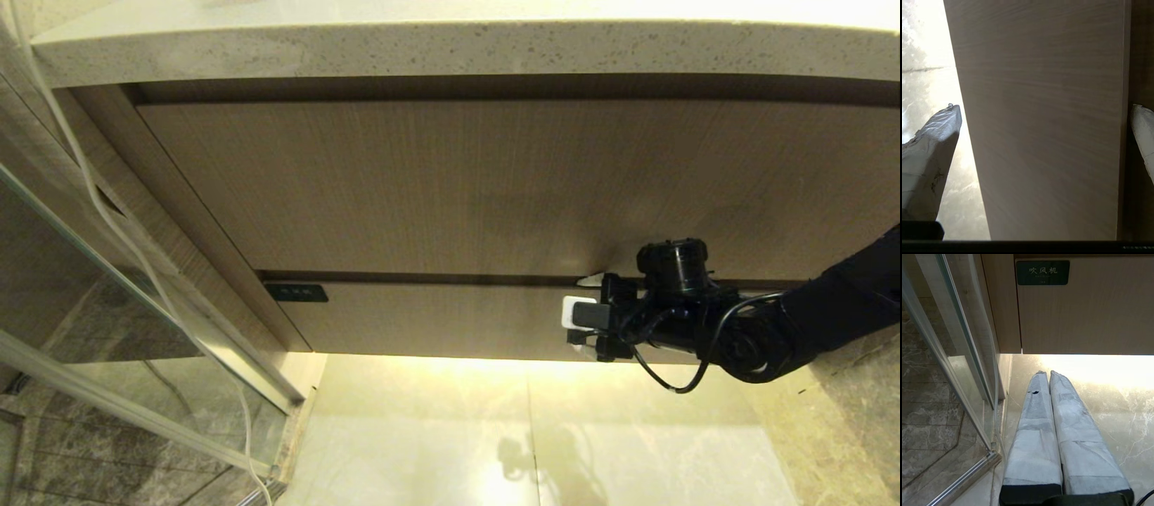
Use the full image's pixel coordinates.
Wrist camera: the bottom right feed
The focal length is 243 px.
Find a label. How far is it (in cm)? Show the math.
Pixel: (1042, 272)
Edges: (1016, 273), (1068, 272)
Span in pixels = √((1068 − 1016)² + (273 − 272)²) = 52 px
True span ≈ 9.4 cm
Depth = focal length × true span / span in pixels = 243 × 9.4 / 52 = 43.9 cm
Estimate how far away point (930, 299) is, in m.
0.310
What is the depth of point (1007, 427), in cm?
71.1
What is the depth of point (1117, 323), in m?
0.527
